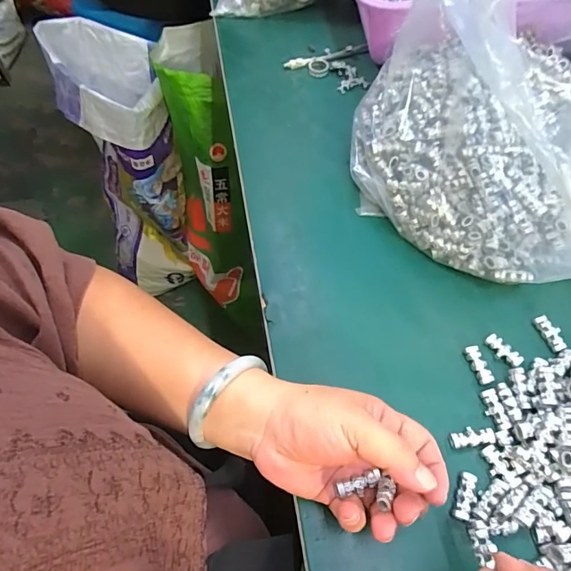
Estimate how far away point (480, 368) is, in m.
0.326
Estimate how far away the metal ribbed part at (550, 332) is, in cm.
33.9
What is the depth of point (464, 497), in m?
0.284
